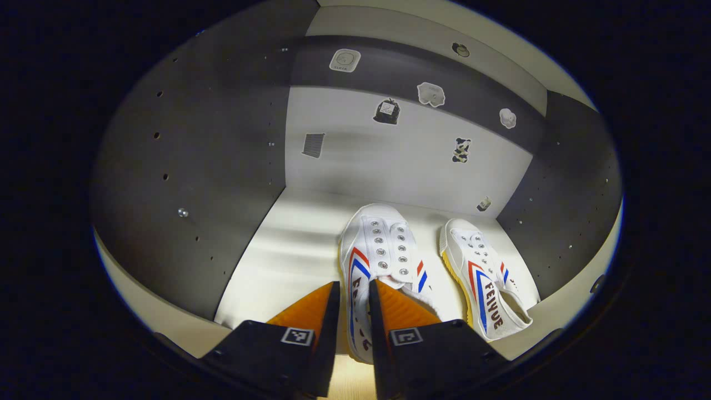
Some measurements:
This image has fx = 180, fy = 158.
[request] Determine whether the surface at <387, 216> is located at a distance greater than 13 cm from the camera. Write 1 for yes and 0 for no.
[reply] 1
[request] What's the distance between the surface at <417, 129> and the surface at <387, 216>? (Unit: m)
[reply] Around 0.165 m.
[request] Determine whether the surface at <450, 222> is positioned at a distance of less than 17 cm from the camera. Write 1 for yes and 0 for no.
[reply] 0
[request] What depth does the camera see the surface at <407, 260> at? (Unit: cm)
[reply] Around 16.8 cm.
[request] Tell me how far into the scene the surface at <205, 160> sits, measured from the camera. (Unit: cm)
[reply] Around 9.8 cm.
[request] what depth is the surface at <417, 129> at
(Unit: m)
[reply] Around 0.250 m.
